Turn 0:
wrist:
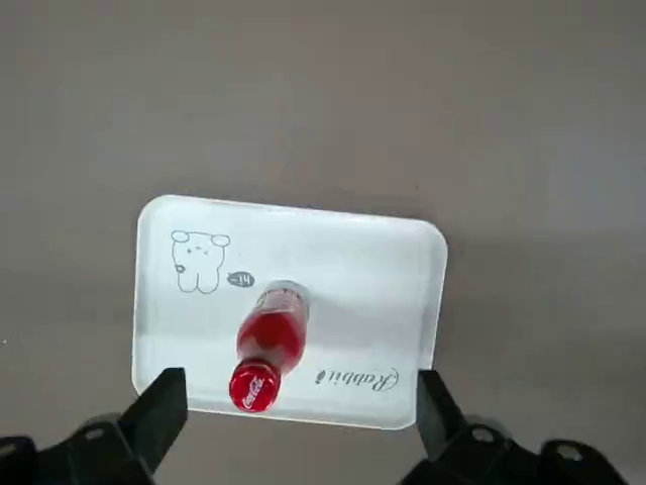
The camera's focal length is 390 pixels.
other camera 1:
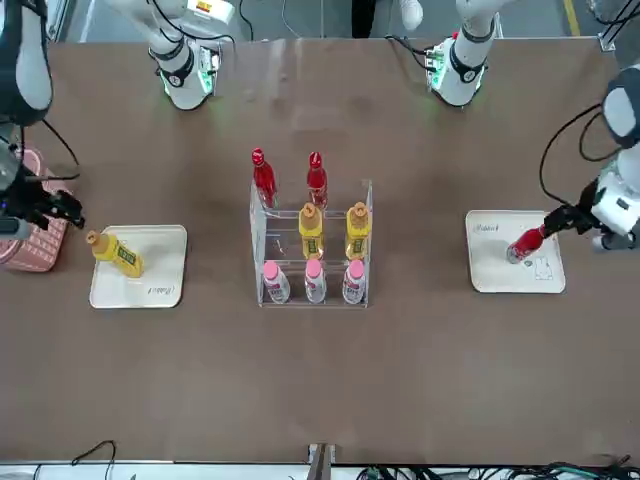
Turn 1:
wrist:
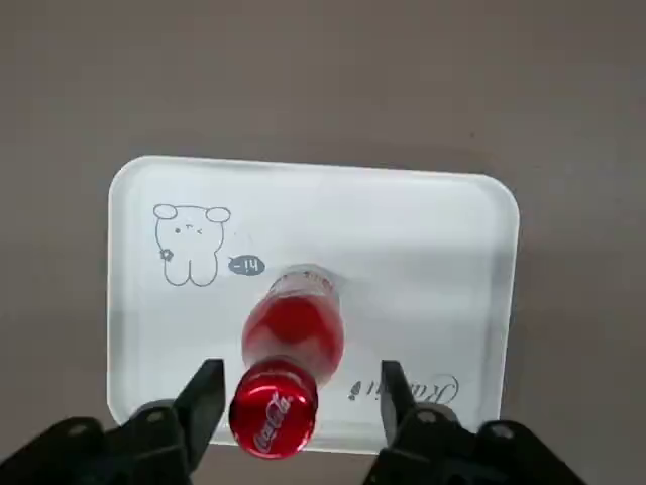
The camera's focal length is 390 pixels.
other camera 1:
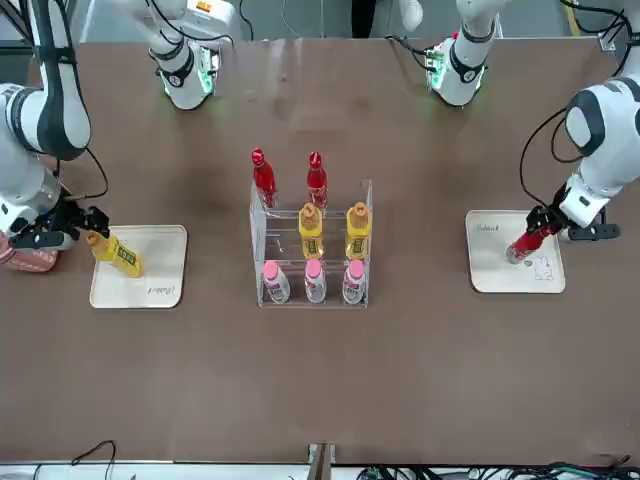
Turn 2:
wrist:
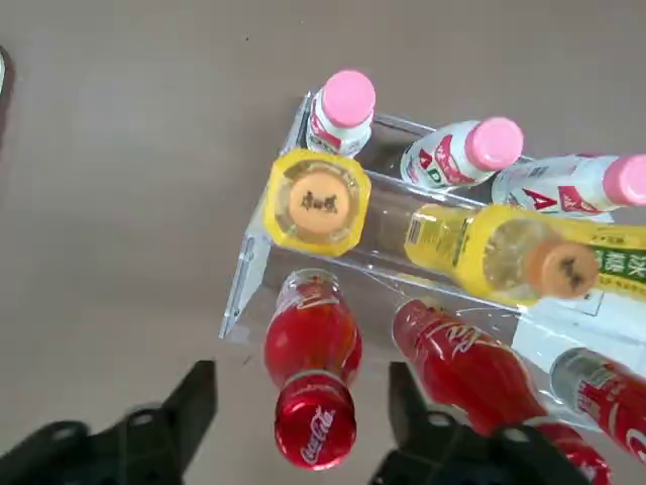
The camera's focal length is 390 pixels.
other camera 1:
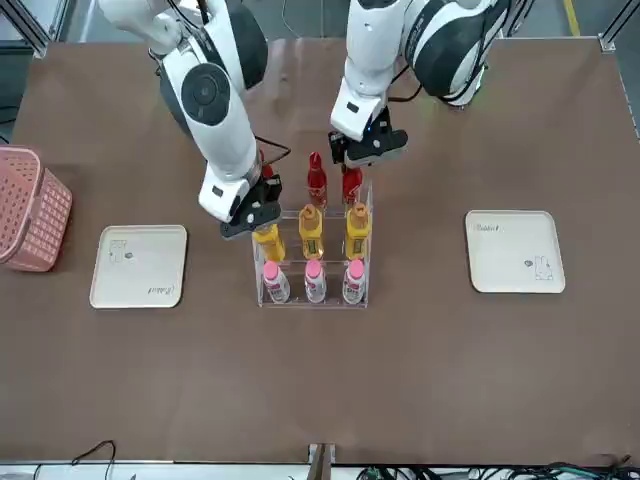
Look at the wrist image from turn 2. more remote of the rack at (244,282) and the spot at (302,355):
The rack at (244,282)
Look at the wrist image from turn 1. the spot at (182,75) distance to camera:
29.3 cm
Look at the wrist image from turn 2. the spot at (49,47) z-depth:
46.0 cm
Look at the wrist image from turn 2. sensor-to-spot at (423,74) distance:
47.4 cm
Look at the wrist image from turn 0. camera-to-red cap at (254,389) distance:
22.1 cm
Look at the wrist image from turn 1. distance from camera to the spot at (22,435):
31.8 cm
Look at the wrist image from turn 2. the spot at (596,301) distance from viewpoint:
39.1 cm
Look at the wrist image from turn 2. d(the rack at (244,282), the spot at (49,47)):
41.5 cm
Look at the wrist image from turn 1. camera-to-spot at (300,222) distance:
30.0 cm
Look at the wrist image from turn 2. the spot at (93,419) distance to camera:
50.8 cm
